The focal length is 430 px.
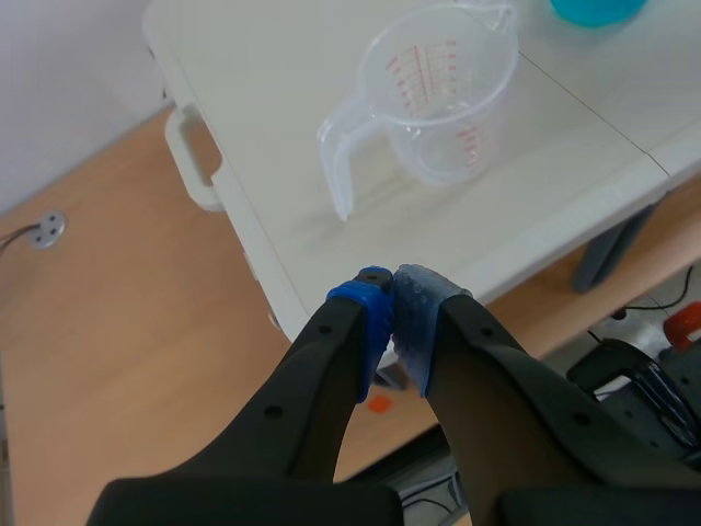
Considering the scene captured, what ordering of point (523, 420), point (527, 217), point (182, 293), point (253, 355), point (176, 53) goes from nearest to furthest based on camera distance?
point (523, 420)
point (527, 217)
point (176, 53)
point (253, 355)
point (182, 293)

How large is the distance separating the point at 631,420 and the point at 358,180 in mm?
334

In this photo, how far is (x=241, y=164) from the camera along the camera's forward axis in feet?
1.23

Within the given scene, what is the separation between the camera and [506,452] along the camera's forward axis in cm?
7.6

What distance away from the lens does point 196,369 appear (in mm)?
556

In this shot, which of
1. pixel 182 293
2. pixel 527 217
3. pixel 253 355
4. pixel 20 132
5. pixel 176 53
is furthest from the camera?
pixel 20 132

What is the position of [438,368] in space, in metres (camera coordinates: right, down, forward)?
(0.020, 0.023, 0.103)

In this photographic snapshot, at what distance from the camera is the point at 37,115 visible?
69.2 centimetres

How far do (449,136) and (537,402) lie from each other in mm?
216

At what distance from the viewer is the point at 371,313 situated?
108mm

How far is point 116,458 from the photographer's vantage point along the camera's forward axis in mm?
537

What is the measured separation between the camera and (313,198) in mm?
343

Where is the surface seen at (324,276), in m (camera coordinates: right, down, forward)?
(-0.021, 0.004, 0.312)

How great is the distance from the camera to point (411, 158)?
0.29 metres

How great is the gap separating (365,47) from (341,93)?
0.06m

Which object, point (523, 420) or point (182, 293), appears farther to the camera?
point (182, 293)

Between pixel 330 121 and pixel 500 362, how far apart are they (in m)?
0.22

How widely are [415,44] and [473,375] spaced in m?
0.27

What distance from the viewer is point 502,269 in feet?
0.93

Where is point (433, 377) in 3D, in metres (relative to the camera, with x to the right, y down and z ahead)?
(0.020, 0.026, 0.107)

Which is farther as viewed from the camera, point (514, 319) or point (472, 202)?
point (514, 319)

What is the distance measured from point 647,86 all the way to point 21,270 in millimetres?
880
